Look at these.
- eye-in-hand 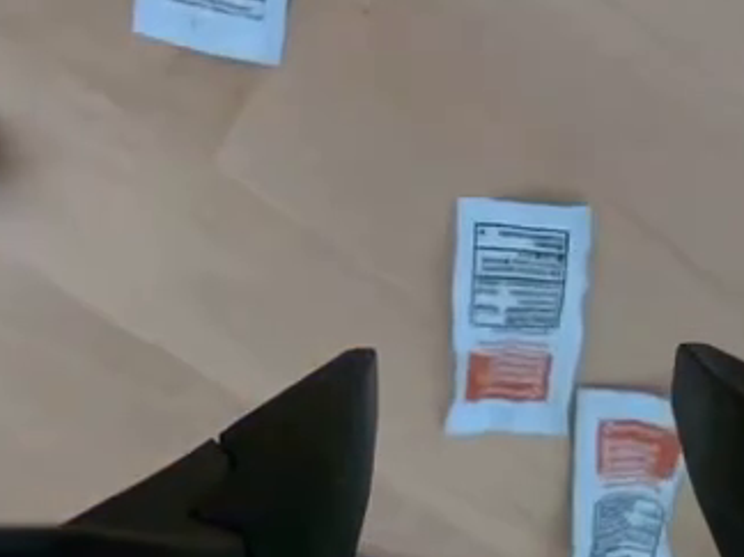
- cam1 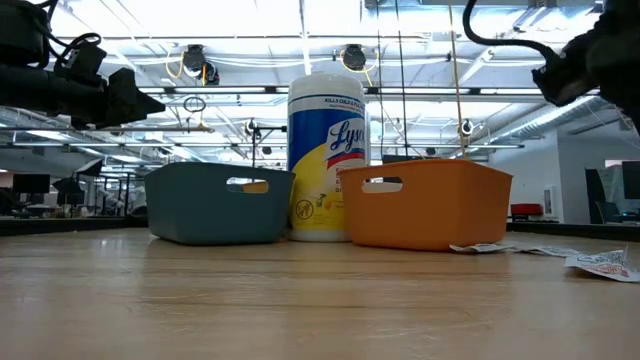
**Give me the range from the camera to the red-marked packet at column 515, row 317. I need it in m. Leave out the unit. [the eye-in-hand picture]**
0.177

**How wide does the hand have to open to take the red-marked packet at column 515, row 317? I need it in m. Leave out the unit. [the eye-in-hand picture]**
0.031

